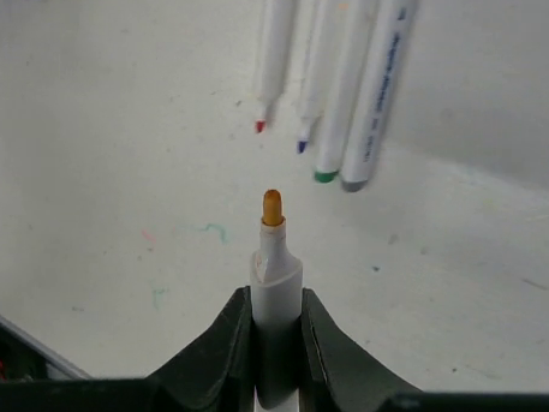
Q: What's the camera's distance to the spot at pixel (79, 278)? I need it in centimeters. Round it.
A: The z-distance from the camera to the spot at pixel (79, 278) is 38 cm.
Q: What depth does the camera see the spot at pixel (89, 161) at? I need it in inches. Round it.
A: From the lens, the spot at pixel (89, 161) is about 12 in away.
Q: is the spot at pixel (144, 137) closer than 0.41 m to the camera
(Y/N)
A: Y
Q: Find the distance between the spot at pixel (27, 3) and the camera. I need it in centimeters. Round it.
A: The spot at pixel (27, 3) has a depth from the camera of 28 cm.
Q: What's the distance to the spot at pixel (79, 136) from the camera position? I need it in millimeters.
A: In this image, the depth of the spot at pixel (79, 136) is roughly 308 mm.
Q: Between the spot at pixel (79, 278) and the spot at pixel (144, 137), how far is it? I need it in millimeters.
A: The segment joining the spot at pixel (144, 137) and the spot at pixel (79, 278) has a length of 163 mm.
